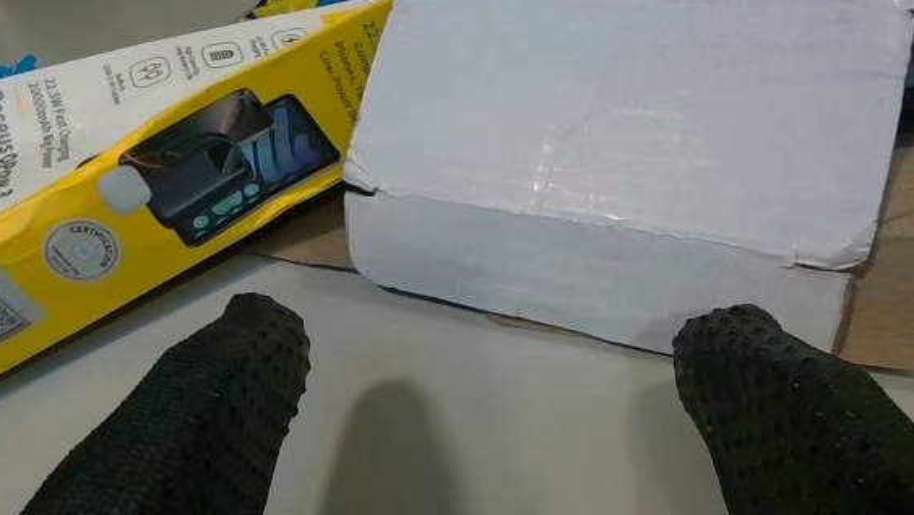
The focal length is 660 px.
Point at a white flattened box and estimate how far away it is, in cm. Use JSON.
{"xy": [627, 104], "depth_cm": 11.6}
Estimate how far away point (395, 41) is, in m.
0.140
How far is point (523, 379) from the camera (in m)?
0.124
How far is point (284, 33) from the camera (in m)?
0.214
